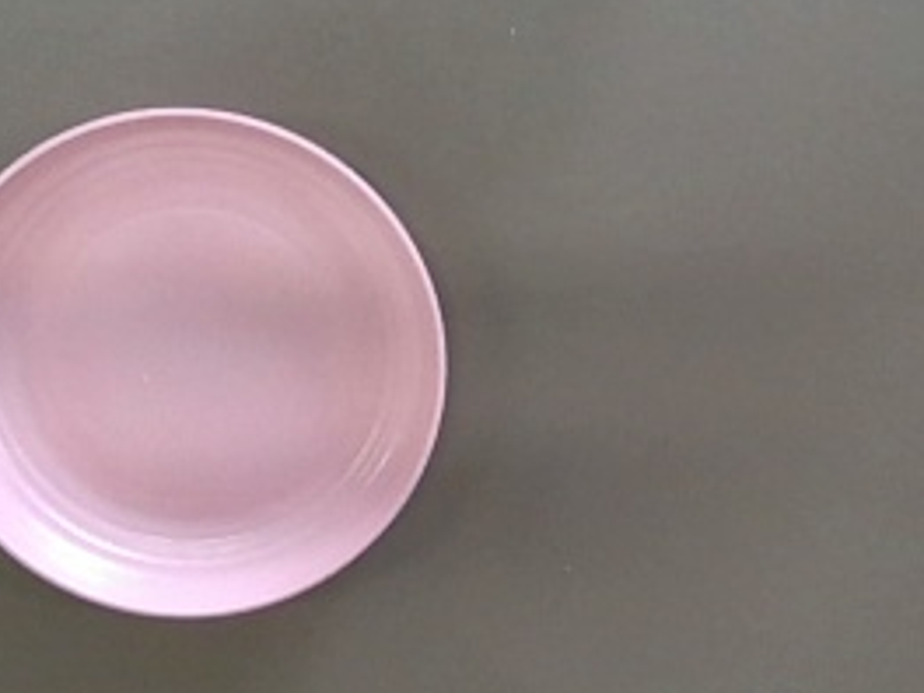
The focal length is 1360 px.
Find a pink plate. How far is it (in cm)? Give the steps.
Position in the image: (180, 334)
Endpoints: (182, 110), (182, 614)
Span in the image = 614 − 110 = 504 px
Physical span ≈ 19.7 cm
Depth = focal length × physical span / span in the image = 1360 × 19.7 / 504 = 53.2 cm
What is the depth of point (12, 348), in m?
0.530
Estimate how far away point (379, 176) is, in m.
0.531
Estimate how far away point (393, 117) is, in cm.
52.8
